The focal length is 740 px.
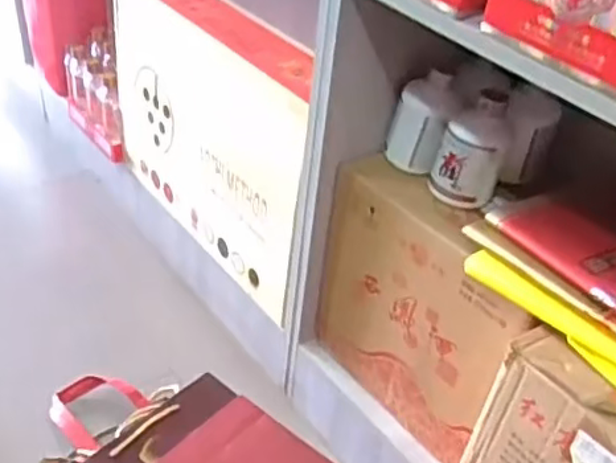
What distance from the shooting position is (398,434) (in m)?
0.906

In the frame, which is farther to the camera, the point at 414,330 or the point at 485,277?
the point at 414,330

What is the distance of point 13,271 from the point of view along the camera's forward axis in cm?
128.3

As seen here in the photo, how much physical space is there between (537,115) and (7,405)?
80.9 cm

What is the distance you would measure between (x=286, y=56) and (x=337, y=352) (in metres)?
0.399

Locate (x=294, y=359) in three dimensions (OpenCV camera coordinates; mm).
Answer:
(-20, 180, 1036)

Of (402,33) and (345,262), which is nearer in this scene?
(402,33)

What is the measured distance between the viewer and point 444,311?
0.808 meters

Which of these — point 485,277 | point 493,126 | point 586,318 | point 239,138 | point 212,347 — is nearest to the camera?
point 586,318

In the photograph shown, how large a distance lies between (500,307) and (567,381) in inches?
4.53

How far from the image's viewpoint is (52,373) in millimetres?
1118

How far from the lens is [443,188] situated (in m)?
0.830

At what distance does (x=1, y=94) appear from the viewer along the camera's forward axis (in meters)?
2.077

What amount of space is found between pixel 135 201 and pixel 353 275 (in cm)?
58.8

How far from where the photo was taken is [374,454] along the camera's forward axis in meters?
0.944

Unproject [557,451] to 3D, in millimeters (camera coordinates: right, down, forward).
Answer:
(213, 190, 648)

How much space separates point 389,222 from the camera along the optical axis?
32.78 inches

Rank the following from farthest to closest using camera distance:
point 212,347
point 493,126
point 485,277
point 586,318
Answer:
1. point 212,347
2. point 493,126
3. point 485,277
4. point 586,318

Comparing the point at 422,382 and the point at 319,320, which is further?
the point at 319,320

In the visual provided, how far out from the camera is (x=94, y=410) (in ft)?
3.282

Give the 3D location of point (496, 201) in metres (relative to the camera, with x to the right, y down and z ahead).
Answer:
(0.207, -0.031, 0.857)

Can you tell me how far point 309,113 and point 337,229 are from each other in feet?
0.480

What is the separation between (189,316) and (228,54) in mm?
495
